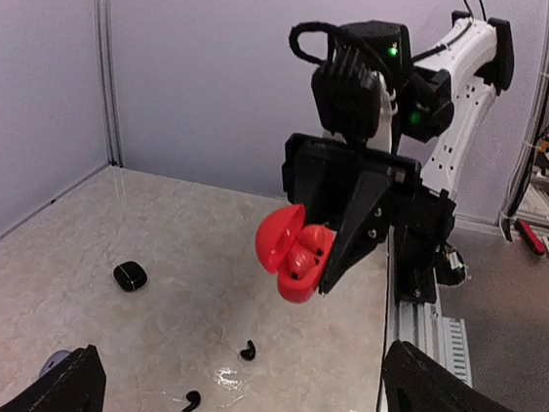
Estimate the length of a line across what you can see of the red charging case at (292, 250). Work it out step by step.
Physical span ≈ 4.3 cm
Endpoints: (261, 224), (321, 275)
Span in the image = √((321 - 261)² + (275 - 224)²) = 79 px
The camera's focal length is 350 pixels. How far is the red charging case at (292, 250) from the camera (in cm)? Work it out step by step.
Distance from the camera = focal length × physical span / span in the image = 350 × 4.3 / 79 = 19.1 cm
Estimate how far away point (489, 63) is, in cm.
35.6
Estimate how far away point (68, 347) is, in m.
0.390
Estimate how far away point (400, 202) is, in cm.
22.1
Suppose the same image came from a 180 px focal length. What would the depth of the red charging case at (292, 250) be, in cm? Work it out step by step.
Distance from the camera = focal length × physical span / span in the image = 180 × 4.3 / 79 = 9.8 cm
